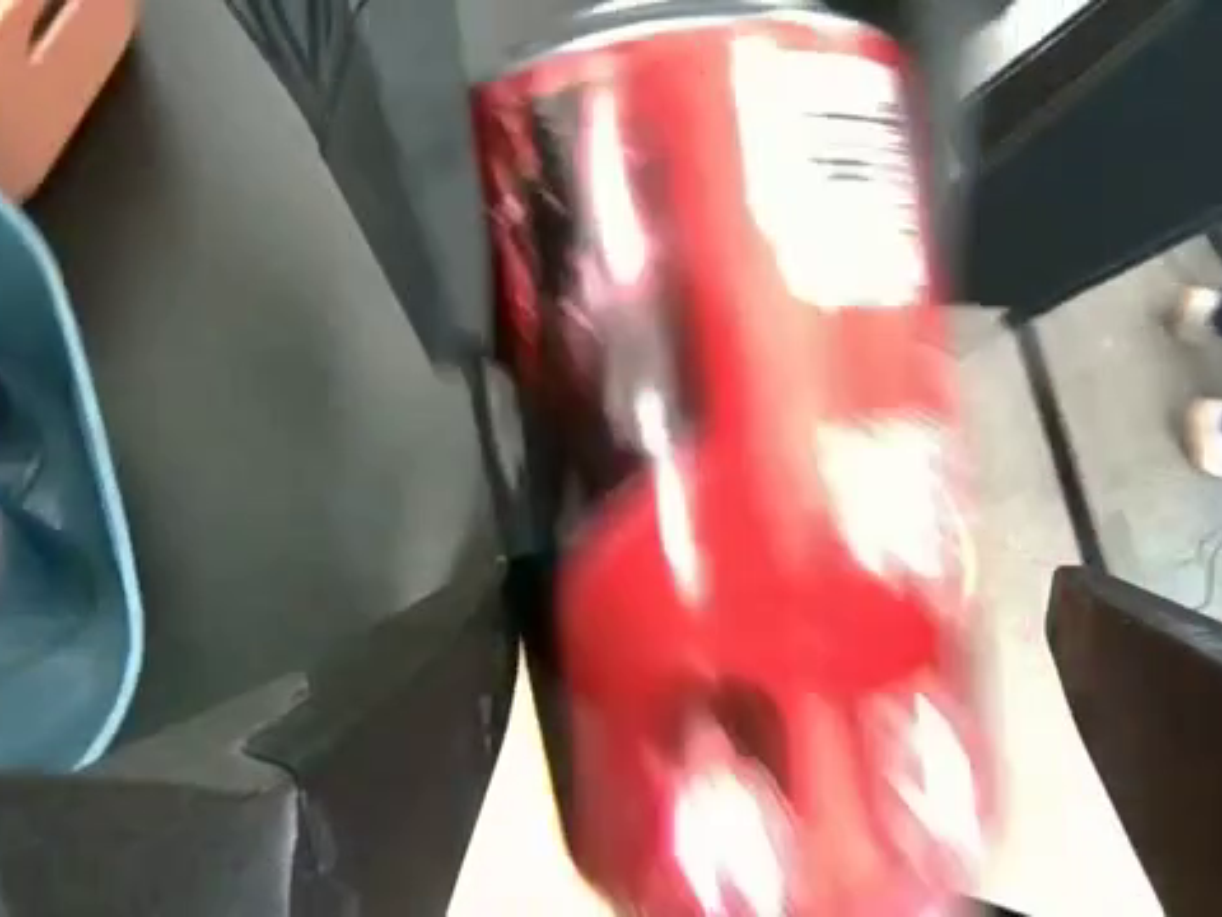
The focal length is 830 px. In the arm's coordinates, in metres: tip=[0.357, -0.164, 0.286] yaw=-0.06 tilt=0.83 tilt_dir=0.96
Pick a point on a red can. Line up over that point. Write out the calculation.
Red can: pixel (721, 383)
Spot straight below the gripper: (785, 601)
Offset right in the image: about -0.022 m
Offset up in the image: about 0.019 m
Image right, in the arm's axes = (cos(yaw), sin(yaw)) = (cos(-0.06), sin(-0.06)) = (0.998, -0.060)
Image up, in the arm's axes = (-sin(yaw), cos(yaw)) = (0.060, 0.998)
Move = offset right * image right + offset up * image up = -0.022 * (0.998, -0.060) + 0.019 * (0.060, 0.998) = (-0.021, 0.020) m
Target = tip + move = (0.357, -0.164) + (-0.021, 0.020) = (0.336, -0.144) m
Length of the move = sqrt((-0.021)^2 + 0.020^2) = 0.029 m
Lined up already (within 0.02 m)? 0.029 >= 0.02, so no
